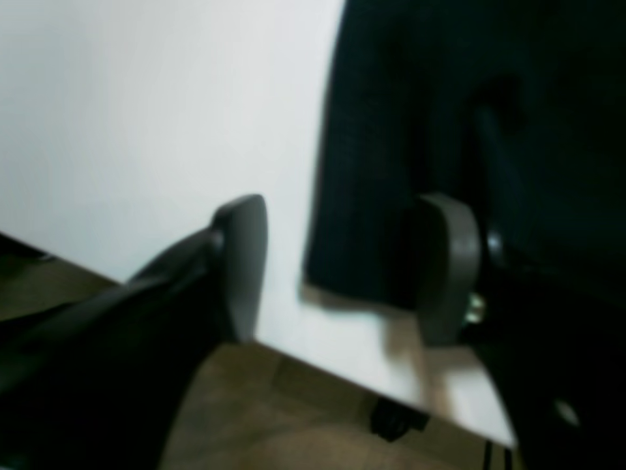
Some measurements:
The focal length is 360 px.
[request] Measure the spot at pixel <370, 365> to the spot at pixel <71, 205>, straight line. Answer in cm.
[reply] Estimated: 13.3 cm.
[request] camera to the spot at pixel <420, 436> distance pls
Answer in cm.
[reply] Maybe 90.6 cm.
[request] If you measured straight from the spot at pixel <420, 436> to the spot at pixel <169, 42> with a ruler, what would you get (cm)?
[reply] Best guess: 103.4 cm.
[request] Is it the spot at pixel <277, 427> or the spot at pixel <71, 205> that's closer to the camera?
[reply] The spot at pixel <71, 205> is the nearer one.
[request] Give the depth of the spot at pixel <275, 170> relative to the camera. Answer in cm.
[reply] Roughly 13.2 cm from the viewpoint.
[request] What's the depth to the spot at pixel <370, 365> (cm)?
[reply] The spot at pixel <370, 365> sits about 13.2 cm away.
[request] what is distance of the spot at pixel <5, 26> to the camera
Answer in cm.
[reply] About 14.5 cm from the camera.
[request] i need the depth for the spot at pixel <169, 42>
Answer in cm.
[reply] I'd estimate 13.5 cm.
